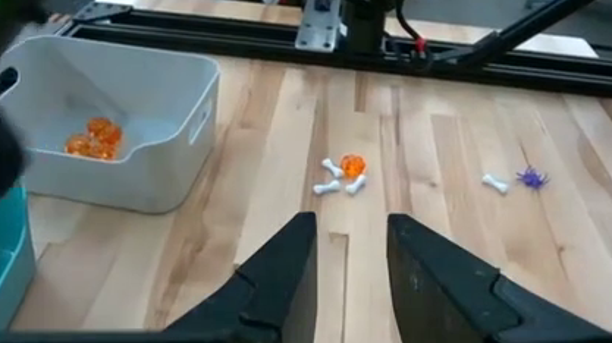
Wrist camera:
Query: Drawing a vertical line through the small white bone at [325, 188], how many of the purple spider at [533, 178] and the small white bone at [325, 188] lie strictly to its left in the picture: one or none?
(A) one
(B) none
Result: B
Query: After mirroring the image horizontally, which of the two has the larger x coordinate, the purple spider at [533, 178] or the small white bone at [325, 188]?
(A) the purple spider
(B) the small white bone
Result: B
